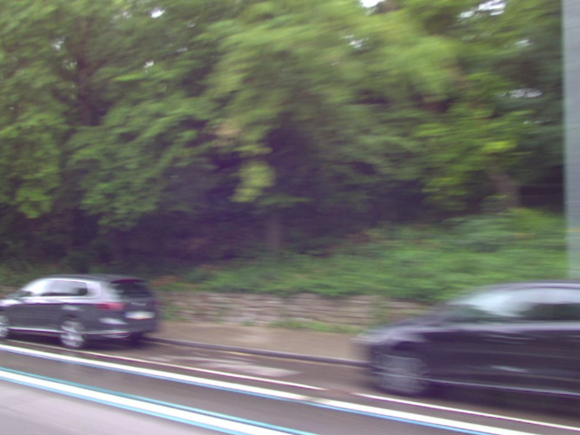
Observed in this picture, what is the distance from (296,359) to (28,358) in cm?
506

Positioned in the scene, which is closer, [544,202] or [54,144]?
[54,144]

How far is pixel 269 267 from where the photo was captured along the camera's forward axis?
16683 mm

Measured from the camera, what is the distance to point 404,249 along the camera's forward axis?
15.4 m

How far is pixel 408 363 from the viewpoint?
7.53 m

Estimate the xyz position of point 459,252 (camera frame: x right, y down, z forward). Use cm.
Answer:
(389, 80, 1449)

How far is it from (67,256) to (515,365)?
18.4 metres

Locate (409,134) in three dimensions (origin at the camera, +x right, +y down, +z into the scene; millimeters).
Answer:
(3186, -2160, 17035)

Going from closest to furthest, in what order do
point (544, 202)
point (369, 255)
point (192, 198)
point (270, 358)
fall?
point (270, 358) → point (369, 255) → point (544, 202) → point (192, 198)

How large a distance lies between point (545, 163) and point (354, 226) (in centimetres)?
584

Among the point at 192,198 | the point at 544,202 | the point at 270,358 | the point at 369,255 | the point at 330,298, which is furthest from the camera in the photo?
the point at 192,198

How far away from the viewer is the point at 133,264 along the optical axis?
20.4 m

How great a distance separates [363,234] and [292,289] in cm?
439

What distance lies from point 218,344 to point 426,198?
30.2ft

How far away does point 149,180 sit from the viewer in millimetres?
15763

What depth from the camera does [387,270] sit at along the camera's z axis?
15.2 metres

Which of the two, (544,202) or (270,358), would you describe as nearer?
(270,358)

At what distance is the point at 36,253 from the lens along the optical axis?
2554 cm

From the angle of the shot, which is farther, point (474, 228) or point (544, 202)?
point (544, 202)

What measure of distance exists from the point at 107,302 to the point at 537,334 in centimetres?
775

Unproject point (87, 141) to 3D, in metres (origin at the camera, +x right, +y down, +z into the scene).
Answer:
(-5.58, -2.01, 16.30)

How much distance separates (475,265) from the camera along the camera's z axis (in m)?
13.4

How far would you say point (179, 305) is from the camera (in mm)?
16895
